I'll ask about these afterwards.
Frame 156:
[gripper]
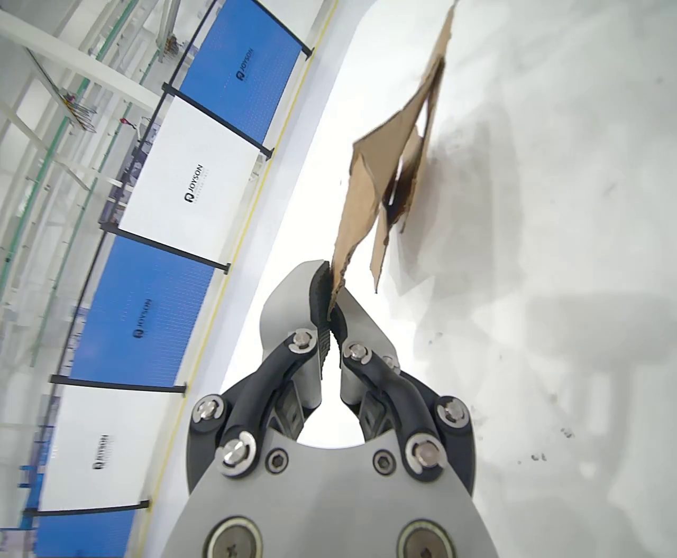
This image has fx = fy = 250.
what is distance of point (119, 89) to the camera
Its depth is about 2.10 m.

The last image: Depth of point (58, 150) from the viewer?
4.21 m, roughly.

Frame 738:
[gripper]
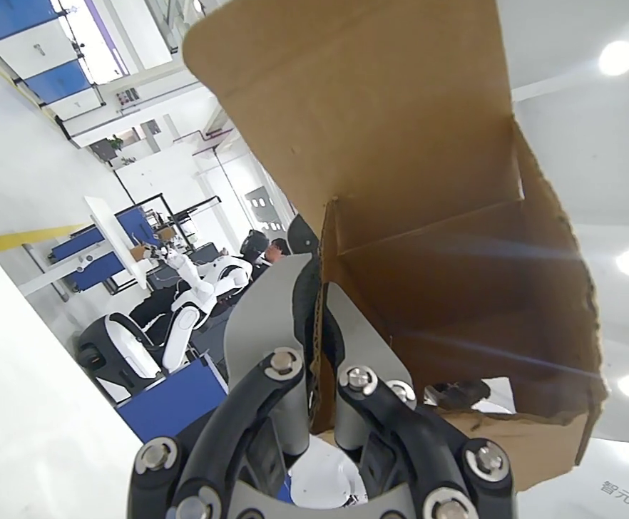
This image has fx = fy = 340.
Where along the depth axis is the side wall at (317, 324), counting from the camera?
It's 0.11 m away.

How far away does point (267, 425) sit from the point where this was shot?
Its depth is about 0.08 m.

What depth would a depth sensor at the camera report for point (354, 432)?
It's about 0.08 m away.

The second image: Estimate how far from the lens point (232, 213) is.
Estimated at 6.23 m.

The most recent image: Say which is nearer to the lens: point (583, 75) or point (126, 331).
Point (126, 331) sits closer.

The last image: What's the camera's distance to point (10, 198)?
Roughly 2.55 m from the viewpoint.

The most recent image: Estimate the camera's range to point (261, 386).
0.08 m.

